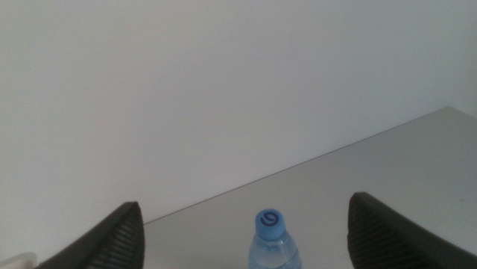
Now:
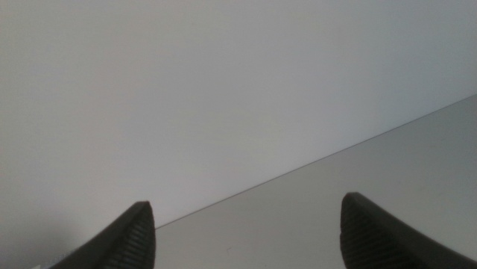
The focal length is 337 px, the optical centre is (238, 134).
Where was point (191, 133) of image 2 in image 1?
[92, 139]
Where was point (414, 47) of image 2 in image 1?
[341, 51]
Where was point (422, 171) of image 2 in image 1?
[350, 180]
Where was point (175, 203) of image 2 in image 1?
[78, 220]
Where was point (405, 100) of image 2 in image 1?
[334, 106]
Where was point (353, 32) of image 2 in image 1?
[278, 32]
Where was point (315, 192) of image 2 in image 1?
[240, 204]
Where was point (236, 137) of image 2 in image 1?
[150, 144]
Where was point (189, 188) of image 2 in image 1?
[95, 203]
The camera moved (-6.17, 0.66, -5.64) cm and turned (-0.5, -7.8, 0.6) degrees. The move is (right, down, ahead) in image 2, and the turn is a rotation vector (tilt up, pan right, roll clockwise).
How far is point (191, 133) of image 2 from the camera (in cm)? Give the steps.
In image 1: (92, 139)
Lens distortion: small
With the camera's turn undone = (92, 139) rotated by (0.5, 7.8, -0.6) degrees = (144, 137)
Disparity in x = 144 − 191 = -47 px
Pixels from centre = 144 − 238 = -94 px
Depth = (focal length × move right − pixels from centre × move ahead) / disparity = (337 × (-6.17) − (-94) × (-5.64)) / (-47) = (-2079.29 − 530.16) / (-47) = -2609.45 / (-47) = 55.5 cm
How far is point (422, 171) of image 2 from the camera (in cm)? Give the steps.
In image 1: (350, 180)
Lens distortion: small
With the camera's turn undone = (350, 180) rotated by (0.5, 7.8, -0.6) degrees = (404, 178)
Disparity in x = 404 − 422 = -18 px
Pixels from centre = 404 − 238 = 166 px
Depth = (focal length × move right − pixels from centre × move ahead) / disparity = (337 × (-6.17) − 166 × (-5.64)) / (-18) = (-2079.29 − (-936.24)) / (-18) = -1143.05 / (-18) = 63.5 cm
